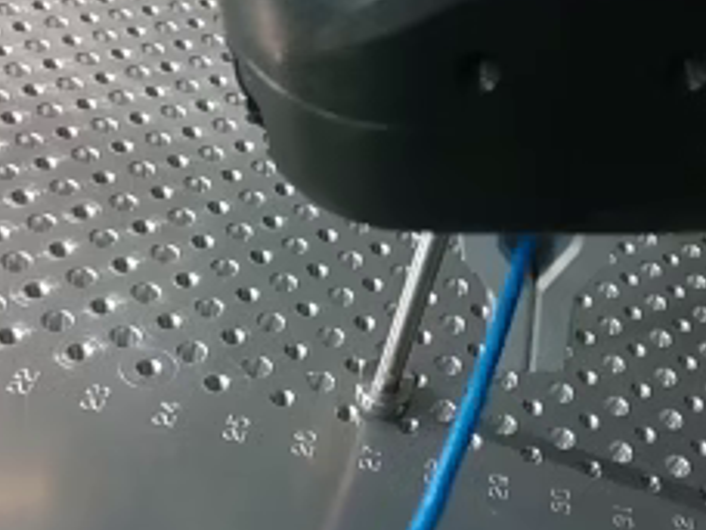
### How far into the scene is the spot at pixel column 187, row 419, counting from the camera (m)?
0.277

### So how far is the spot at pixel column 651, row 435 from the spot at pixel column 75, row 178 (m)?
0.218

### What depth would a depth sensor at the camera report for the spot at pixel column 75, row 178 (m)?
0.344

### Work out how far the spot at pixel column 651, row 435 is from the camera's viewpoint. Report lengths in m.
0.307

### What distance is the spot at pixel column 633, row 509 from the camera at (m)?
0.281

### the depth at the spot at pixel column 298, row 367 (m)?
0.299

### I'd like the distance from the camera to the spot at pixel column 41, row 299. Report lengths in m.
0.300

